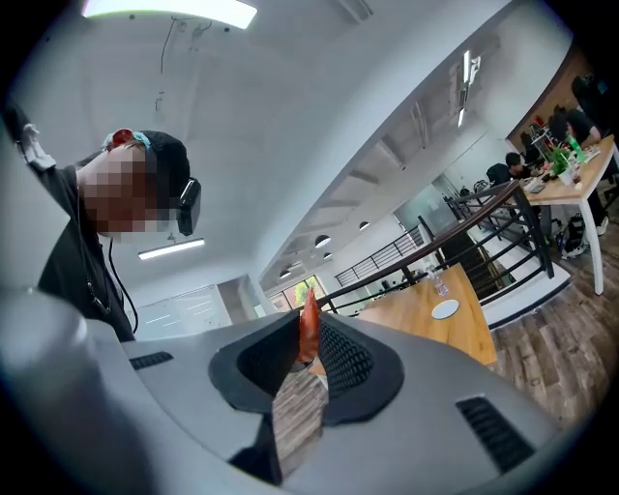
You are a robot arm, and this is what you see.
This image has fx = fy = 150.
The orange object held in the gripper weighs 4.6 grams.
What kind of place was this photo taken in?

An indoor office or workspace

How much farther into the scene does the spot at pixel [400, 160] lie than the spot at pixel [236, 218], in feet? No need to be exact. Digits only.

4

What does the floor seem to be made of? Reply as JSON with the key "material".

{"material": "wood or wood-look planks"}

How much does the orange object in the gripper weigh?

4.6 grams

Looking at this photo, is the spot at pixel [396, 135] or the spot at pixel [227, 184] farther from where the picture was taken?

spot at pixel [396, 135]

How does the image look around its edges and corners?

The corners are dark and the view is curved, as with a fisheye lens.

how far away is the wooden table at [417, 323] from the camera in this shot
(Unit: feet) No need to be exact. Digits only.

2

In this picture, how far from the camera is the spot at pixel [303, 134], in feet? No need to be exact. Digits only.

6

